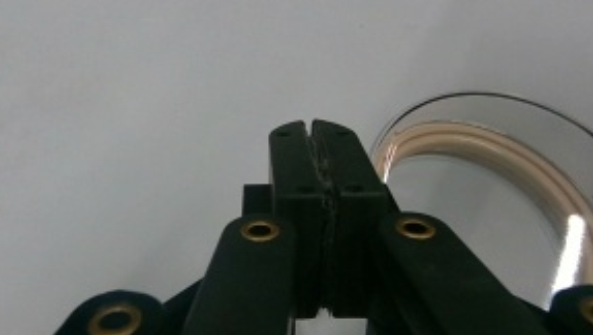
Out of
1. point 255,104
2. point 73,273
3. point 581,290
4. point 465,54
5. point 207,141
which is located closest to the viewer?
point 581,290

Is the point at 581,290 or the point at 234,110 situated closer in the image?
the point at 581,290

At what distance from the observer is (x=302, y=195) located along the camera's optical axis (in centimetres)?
8.4

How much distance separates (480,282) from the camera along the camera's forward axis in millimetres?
64

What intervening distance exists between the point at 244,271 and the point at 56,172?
0.622 ft

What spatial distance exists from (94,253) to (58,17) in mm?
175

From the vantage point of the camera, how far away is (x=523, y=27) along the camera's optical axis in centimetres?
37.3

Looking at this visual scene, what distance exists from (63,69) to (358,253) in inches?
9.56

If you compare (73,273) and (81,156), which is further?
(81,156)

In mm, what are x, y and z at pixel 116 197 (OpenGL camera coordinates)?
(-89, -15, -218)

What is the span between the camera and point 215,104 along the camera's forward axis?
0.873 ft

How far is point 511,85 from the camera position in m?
0.326

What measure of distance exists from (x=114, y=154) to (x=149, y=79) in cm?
5.9

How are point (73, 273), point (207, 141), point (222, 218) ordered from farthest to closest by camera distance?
point (207, 141) > point (222, 218) > point (73, 273)

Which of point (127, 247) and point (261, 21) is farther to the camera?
point (261, 21)

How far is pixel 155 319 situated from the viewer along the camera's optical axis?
0.061 m

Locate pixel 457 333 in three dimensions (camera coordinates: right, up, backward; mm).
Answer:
(19, -20, -55)

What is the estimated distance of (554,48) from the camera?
14.30 inches

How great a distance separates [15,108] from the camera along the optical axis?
238 millimetres

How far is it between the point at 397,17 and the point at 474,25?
0.210 feet

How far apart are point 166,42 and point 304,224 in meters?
0.241

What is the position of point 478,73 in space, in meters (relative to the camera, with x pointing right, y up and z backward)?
(0.131, 0.068, -0.328)

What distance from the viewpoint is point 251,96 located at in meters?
0.275
